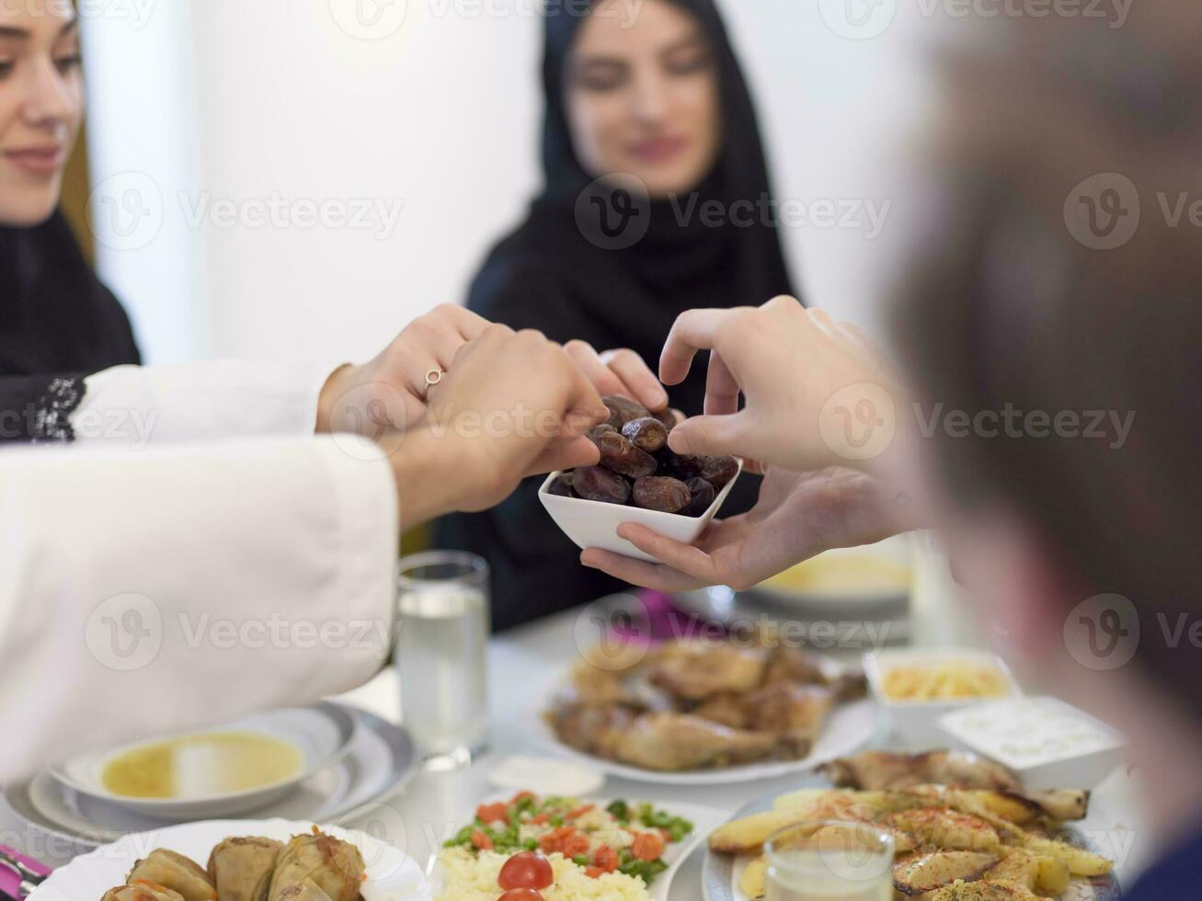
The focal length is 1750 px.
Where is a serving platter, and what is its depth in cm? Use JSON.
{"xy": [825, 748], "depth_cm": 132.8}
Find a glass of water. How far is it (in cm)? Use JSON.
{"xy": [445, 656], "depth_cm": 136.5}
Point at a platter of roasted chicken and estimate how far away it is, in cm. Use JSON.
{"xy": [708, 709], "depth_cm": 138.1}
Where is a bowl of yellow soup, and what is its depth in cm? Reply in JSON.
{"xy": [216, 764], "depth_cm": 126.7}
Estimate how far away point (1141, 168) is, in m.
0.889
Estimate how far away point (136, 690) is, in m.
0.943
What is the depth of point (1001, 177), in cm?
89.6
